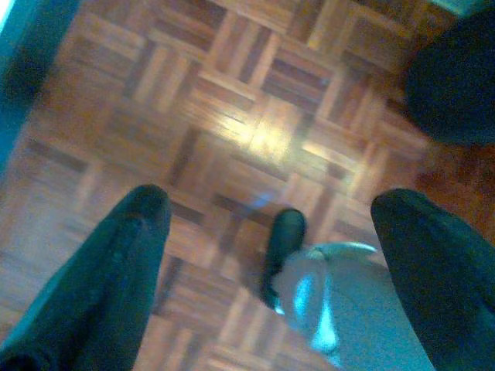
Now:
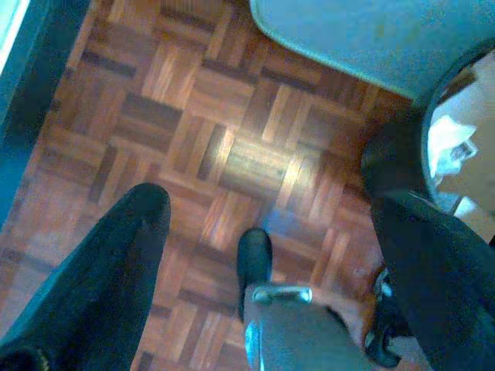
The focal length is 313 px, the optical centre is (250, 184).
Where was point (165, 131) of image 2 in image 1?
[209, 32]
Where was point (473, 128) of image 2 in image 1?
out of view
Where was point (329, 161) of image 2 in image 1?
[373, 74]
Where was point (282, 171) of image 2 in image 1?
[325, 79]
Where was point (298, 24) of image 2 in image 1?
out of view
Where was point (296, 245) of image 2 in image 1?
[336, 157]
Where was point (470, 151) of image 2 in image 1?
out of view
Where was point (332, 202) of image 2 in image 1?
[373, 116]
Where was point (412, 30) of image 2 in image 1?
out of view
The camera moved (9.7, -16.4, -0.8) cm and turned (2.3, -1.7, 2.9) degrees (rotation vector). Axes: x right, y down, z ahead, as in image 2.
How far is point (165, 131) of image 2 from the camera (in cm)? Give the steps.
In image 1: (209, 32)
Lens distortion: small
Without the rotation = (209, 32) rotated by (-2.3, 1.7, -2.9) degrees = (212, 50)
Parallax in y = 50 - 131 = -81 px
Pixels from centre = 50 - 184 = -134 px
Depth = (focal length · move down - pixels from centre · move ahead) / parallax = (313 · (-16.4) - (-134) · (-0.8)) / (-81) = (-5133.2 - 107.2) / (-81) = -5240.4 / (-81) = 64.7 cm
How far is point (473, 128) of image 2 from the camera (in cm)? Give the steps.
In image 1: out of view, so can't triangulate
Depth by eye ≈ 48.7 cm
